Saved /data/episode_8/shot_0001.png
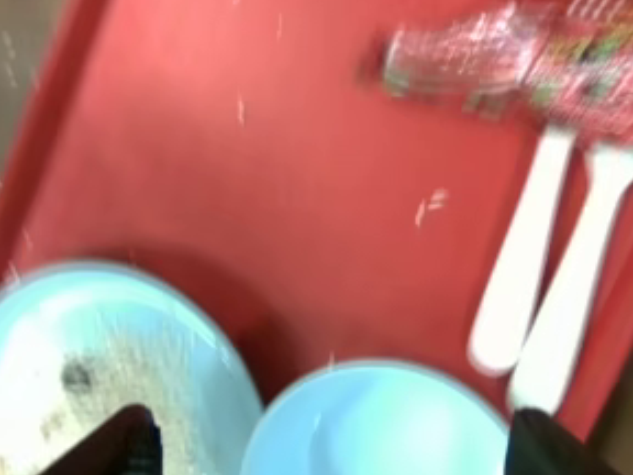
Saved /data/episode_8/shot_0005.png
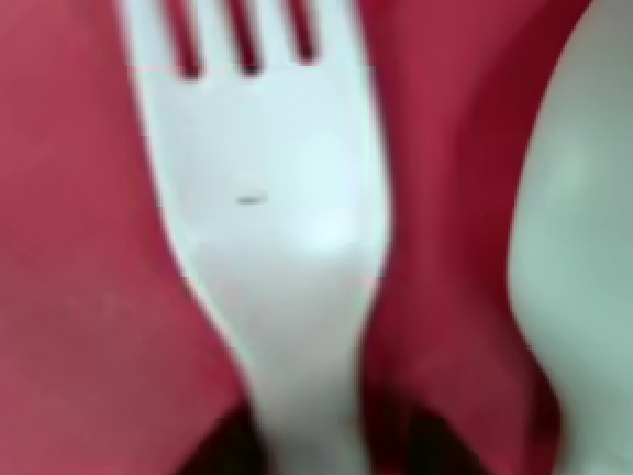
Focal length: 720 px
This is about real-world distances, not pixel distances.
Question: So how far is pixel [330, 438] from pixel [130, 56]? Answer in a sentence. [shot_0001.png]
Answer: The distance of pixel [330, 438] from pixel [130, 56] is about 20.6 centimetres.

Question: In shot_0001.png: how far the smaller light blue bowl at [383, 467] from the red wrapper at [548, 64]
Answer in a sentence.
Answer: The actual distance between the smaller light blue bowl at [383, 467] and the red wrapper at [548, 64] is close to 18.7 centimetres.

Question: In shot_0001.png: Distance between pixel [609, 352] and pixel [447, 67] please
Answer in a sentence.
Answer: Going straight from pixel [609, 352] to pixel [447, 67] covers 13.6 centimetres.

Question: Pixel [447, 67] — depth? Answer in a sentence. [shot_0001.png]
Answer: The estimated depth of pixel [447, 67] from the camera is 30.5 centimetres.

